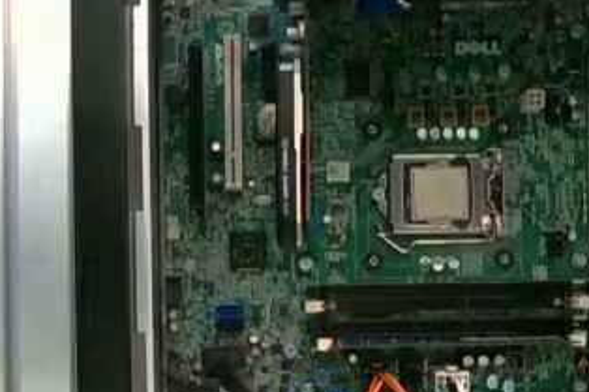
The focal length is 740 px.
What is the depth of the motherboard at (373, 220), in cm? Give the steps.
Physical span: about 20.5 cm
Opposite edges: (369, 373), (379, 13)
Span in the image = sqrt((379 - 369)^2 + (373 - 13)^2) = 360 px
Distance = focal length * physical span / span in the image = 740 * 20.5 / 360 = 42.1 cm
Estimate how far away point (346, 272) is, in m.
0.424
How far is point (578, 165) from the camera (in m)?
0.424
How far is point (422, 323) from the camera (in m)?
0.417
